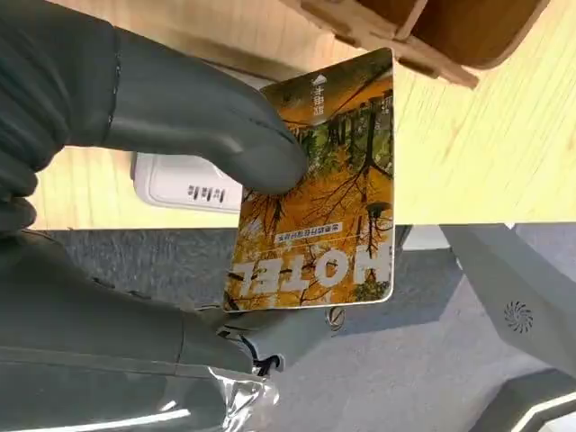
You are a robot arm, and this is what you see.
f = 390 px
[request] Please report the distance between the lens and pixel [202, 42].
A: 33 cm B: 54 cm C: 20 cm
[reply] C
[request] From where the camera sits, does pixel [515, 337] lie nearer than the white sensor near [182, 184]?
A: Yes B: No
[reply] B
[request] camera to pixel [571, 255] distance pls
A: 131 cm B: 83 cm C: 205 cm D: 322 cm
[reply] C
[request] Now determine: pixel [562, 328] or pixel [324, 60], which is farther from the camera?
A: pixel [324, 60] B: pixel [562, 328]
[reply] B
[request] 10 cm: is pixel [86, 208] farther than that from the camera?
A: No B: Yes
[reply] B
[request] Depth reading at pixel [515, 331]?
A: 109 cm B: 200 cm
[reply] A
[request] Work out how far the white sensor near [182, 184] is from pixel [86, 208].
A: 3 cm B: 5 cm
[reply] B
